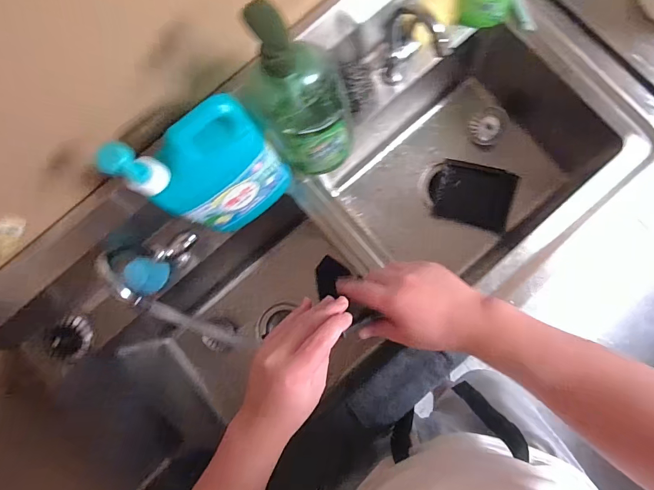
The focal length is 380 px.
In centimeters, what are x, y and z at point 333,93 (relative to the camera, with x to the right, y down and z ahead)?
(1.0, -17.7, 44.6)

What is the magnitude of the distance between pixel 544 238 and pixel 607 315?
1317 mm

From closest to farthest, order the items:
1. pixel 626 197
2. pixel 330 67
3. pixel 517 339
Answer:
pixel 517 339
pixel 330 67
pixel 626 197

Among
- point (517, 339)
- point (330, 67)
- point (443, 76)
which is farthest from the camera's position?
point (443, 76)

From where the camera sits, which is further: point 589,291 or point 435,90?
point 589,291

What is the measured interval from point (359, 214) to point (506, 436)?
471 millimetres

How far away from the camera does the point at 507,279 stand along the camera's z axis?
21.67 inches

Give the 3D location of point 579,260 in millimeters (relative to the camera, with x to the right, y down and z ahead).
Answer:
(1104, 68, 1546)

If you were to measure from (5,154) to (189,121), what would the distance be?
9.16 inches

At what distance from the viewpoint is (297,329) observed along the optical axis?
380 millimetres

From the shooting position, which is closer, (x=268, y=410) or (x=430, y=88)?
(x=268, y=410)

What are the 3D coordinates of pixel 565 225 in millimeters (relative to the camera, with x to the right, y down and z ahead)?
(359, -29, 534)

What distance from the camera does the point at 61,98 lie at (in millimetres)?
519

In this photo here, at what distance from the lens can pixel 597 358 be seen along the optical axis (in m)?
0.28

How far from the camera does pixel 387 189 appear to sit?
786 mm

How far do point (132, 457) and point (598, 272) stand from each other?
171.1cm

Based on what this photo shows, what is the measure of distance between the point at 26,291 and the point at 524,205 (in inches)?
33.45

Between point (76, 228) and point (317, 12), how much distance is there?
432 mm

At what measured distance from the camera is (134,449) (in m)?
0.64

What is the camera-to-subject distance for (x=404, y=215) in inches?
30.52

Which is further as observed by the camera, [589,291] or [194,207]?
[589,291]

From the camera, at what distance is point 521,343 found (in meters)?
0.32

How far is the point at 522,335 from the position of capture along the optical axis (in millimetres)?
319
